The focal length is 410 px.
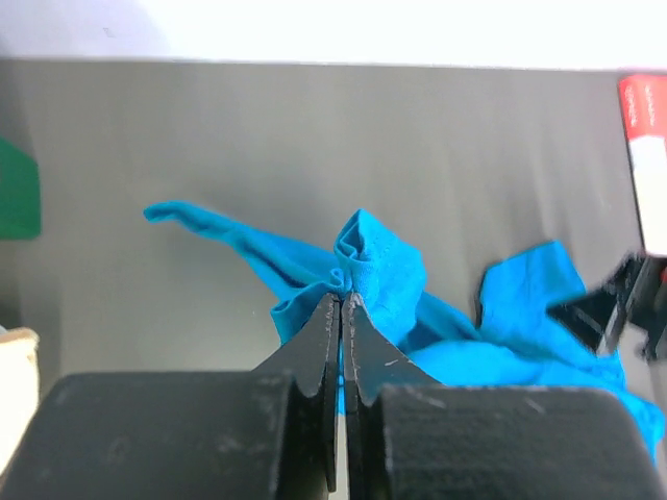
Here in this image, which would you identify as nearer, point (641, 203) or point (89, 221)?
point (89, 221)

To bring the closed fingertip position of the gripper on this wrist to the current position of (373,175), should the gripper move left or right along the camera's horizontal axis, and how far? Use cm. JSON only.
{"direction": "right", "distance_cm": 3.7}

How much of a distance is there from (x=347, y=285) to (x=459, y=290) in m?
0.336

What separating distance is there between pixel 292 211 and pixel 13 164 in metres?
0.230

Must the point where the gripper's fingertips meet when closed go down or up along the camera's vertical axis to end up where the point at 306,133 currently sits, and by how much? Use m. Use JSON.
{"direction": "up", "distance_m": 0.142}

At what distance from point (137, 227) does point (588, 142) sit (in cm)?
55.6

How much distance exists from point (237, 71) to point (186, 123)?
0.077 meters

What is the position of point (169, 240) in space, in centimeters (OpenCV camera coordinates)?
(-15.8, -1.0, 37.7)

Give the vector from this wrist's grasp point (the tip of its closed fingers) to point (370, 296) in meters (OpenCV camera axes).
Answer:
(0.011, -0.002, 0.003)

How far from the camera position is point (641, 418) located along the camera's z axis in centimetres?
49.1

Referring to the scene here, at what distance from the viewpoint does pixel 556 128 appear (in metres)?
0.523

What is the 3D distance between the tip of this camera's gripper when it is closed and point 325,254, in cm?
25.4

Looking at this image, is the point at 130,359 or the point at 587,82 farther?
the point at 587,82

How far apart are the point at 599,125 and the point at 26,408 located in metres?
0.689

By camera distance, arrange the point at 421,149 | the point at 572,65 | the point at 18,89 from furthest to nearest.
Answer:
the point at 572,65 > the point at 421,149 > the point at 18,89

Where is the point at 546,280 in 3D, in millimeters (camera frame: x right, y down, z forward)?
(247, 36, 481)

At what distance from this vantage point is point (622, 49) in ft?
1.696

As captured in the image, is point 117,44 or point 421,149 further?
point 421,149

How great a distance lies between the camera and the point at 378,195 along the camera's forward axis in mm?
442

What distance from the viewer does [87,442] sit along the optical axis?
1.22 inches

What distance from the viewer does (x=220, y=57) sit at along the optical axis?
0.405 meters

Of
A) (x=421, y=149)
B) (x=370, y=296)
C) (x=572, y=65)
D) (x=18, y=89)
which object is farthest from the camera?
(x=572, y=65)

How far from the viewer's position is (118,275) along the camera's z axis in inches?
14.26

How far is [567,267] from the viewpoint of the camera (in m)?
0.489

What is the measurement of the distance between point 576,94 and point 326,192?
38.1cm

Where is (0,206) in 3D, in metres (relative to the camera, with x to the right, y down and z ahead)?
(-0.242, -0.031, 0.288)

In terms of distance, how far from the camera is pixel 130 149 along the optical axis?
377mm
